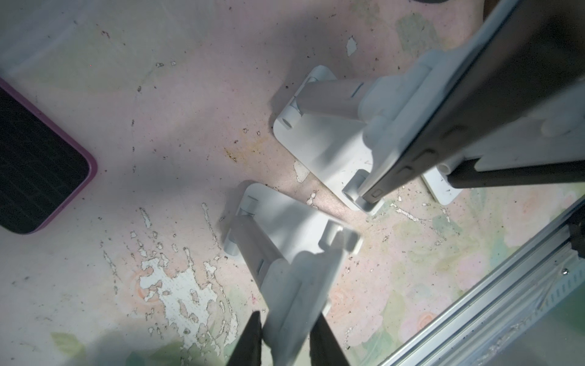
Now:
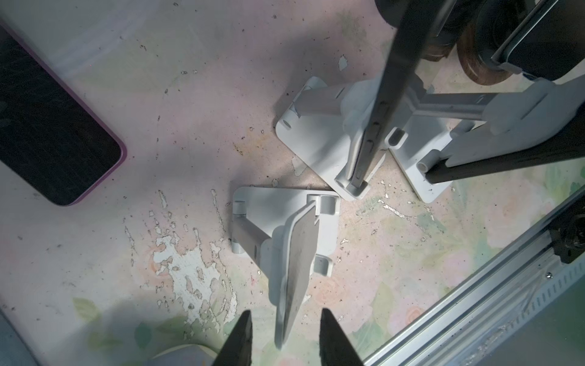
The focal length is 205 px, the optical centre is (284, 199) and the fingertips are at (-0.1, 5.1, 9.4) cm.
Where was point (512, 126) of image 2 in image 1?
[574, 126]
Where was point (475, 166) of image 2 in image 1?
[517, 174]
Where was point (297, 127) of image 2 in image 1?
[298, 127]
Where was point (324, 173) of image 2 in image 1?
[329, 180]
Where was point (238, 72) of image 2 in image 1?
[226, 62]
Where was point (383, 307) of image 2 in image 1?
[393, 315]
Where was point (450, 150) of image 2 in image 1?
[480, 150]
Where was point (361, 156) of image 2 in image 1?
[388, 179]
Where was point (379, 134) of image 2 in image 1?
[431, 164]
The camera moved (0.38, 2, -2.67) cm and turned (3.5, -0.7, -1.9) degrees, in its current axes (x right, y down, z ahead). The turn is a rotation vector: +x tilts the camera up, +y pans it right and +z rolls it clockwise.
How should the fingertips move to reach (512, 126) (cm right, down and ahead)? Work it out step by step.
Same point in image 1: (574, 126)
Lens distortion: small
Corrected for the turn = (574, 126) rotated by (-3.5, 0.7, 1.9) degrees = (578, 148)
Disparity in x = 578 - 512 = 66 px
Pixels from centre = 578 - 284 = 294 px
Depth = (focal length · move right - pixels from centre · move ahead) / disparity = (205 · 0.38 - 294 · (-2.67)) / 66 = (77.9 - (-784.98)) / 66 = 862.88 / 66 = 13.1 cm
Right of the camera ≈ 14.5 cm
Down from the camera ≈ -4.4 cm
From the fingertips = (right, down, depth) - fingertips = (14.5, -4.4, 13.1) - (-0.1, 5.1, 9.4) = (14.6, -9.5, 3.7) cm
Between the fingers? no
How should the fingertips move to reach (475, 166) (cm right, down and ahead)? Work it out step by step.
Same point in image 1: (517, 174)
Lens distortion: small
Corrected for the turn = (517, 174) rotated by (-3.5, 0.7, 1.9) degrees = (522, 194)
Disparity in x = 522 - 475 = 47 px
Pixels from centre = 522 - 284 = 238 px
Depth = (focal length · move right - pixels from centre · move ahead) / disparity = (205 · 0.38 - 238 · (-2.67)) / 47 = (77.9 - (-635.46)) / 47 = 713.36 / 47 = 15.2 cm
Right of the camera ≈ 14.2 cm
Down from the camera ≈ -2.3 cm
From the fingertips = (right, down, depth) - fingertips = (14.2, -2.3, 15.2) - (-0.1, 5.1, 9.4) = (14.3, -7.4, 5.8) cm
Between the fingers? no
